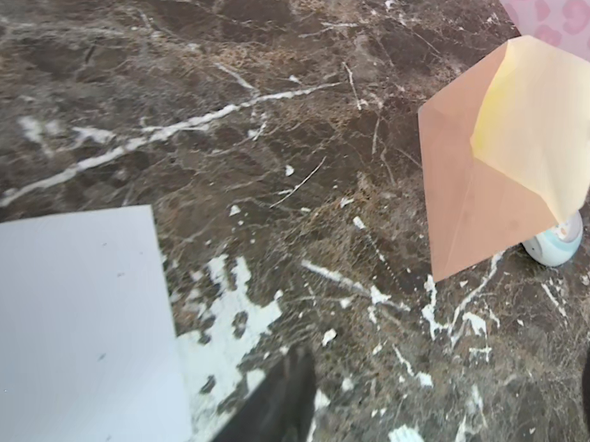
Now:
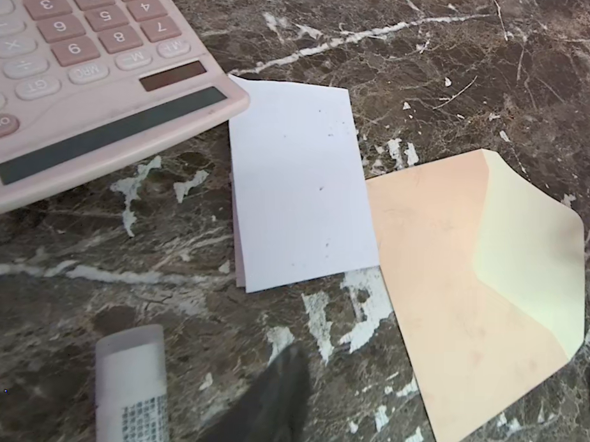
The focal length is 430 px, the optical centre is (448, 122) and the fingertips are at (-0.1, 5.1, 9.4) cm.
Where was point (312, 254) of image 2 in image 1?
out of view
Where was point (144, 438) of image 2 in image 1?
out of view
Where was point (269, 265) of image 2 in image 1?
out of view
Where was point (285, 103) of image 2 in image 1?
[45, 245]
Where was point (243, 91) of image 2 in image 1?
out of view
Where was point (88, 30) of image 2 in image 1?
out of view
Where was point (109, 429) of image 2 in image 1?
out of view
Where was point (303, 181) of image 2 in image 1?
[71, 353]
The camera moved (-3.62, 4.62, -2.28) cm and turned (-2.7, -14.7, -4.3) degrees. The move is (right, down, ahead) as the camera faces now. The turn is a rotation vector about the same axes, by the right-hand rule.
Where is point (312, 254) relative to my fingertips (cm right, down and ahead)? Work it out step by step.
In image 1: out of view, so can't triangulate
Depth by eye ≈ 25.3 cm
Right of the camera ≈ -8.0 cm
Down from the camera ≈ 7.3 cm
Offset = (right, down, depth) - fingertips = (-8.0, 7.3, 25.3) - (-0.1, 5.1, 9.4) = (-7.9, 2.2, 15.9) cm
Between the fingers? no
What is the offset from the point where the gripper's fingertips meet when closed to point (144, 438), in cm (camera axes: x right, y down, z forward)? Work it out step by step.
In image 1: out of view, so can't triangulate
Depth by eye ≈ 17.8 cm
Right of the camera ≈ -12.6 cm
Down from the camera ≈ 12.3 cm
Offset = (right, down, depth) - fingertips = (-12.6, 12.3, 17.8) - (-0.1, 5.1, 9.4) = (-12.5, 7.2, 8.4) cm
Between the fingers? no
